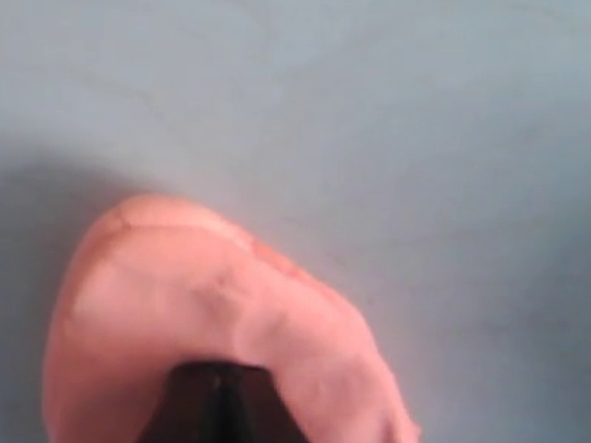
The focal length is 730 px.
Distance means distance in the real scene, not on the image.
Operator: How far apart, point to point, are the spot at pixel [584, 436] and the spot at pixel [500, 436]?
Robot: 1.4 centimetres
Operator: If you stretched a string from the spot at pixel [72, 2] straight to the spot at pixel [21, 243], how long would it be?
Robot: 3.8 centimetres
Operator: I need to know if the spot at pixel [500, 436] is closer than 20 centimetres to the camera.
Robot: yes
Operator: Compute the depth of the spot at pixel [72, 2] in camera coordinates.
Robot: 10.2 centimetres
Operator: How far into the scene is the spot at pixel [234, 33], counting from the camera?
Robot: 10.6 centimetres
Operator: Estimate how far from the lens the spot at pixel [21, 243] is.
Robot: 11.3 centimetres
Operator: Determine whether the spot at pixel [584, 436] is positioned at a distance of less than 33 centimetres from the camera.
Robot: yes
